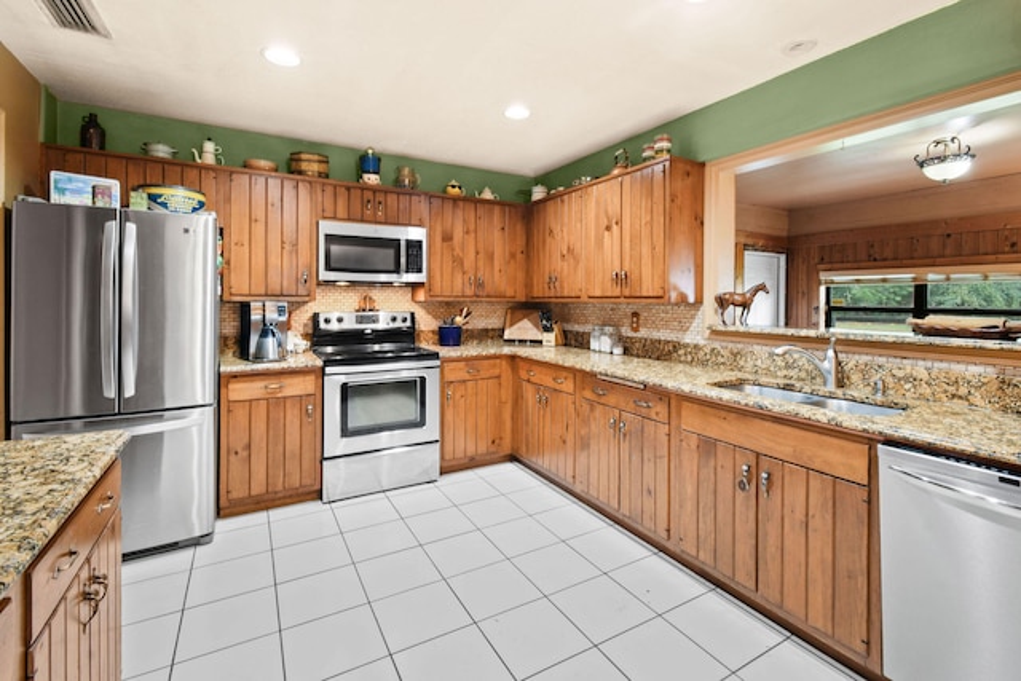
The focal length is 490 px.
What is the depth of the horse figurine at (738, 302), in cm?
308.6
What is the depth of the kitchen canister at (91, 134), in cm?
296.7
